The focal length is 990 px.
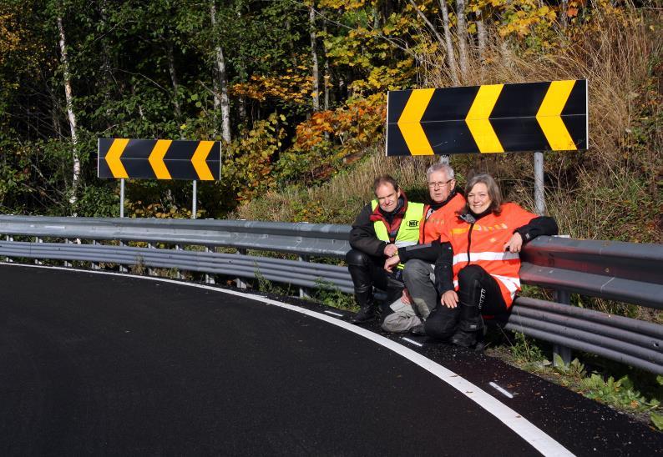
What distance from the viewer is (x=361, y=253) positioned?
9219mm

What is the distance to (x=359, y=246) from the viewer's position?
9156 millimetres

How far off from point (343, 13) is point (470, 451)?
2015cm

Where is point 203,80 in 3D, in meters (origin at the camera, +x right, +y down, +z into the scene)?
(-3.34, -3.86, 25.73)

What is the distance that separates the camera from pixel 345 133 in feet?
67.5

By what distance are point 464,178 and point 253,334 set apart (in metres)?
5.67

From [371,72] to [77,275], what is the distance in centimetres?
932

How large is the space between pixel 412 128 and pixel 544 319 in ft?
15.8

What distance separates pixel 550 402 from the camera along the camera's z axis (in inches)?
232

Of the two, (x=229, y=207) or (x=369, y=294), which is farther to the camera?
(x=229, y=207)

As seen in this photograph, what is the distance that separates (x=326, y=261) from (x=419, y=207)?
3.08 m

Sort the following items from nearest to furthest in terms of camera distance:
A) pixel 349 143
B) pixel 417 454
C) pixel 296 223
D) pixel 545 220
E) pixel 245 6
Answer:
pixel 417 454 → pixel 545 220 → pixel 296 223 → pixel 349 143 → pixel 245 6

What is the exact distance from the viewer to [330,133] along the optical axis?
2475cm

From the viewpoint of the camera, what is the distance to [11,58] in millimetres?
24766

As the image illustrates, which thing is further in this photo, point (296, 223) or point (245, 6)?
point (245, 6)

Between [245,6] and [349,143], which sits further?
[245,6]

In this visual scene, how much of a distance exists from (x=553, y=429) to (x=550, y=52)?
9437 millimetres

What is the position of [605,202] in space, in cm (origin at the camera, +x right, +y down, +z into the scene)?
(287, -27, 1033)

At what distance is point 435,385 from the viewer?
639 cm

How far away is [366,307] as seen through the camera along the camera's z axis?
9.18 metres

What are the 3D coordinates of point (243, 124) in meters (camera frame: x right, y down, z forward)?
(-2.20, -2.60, 24.73)

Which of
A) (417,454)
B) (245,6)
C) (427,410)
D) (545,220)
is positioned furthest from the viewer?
(245,6)

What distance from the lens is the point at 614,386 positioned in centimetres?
620
